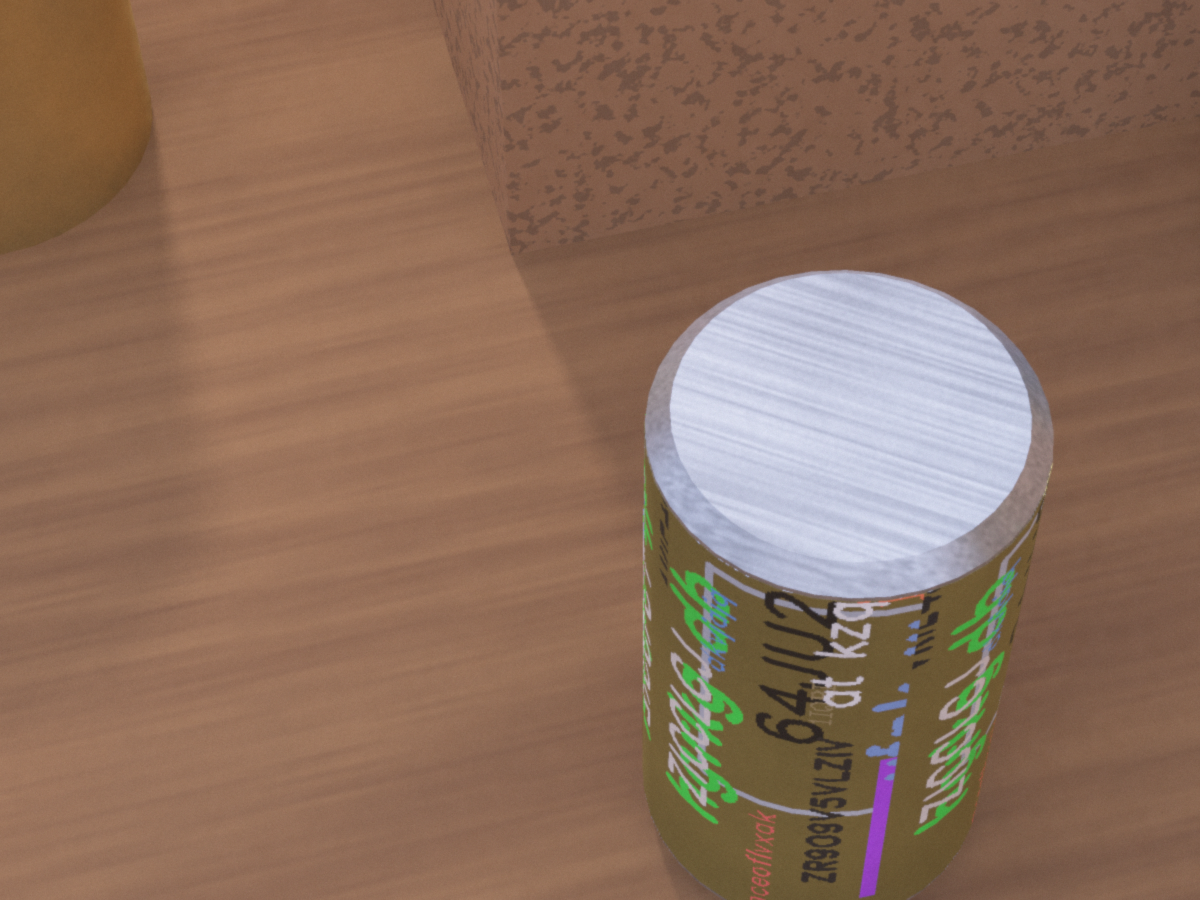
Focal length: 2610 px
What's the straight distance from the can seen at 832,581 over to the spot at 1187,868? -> Roughly 0.143 m.
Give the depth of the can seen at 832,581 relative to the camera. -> Roughly 0.403 m.
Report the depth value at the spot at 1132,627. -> Roughly 0.538 m.
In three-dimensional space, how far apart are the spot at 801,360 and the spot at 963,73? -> Roughly 0.184 m.
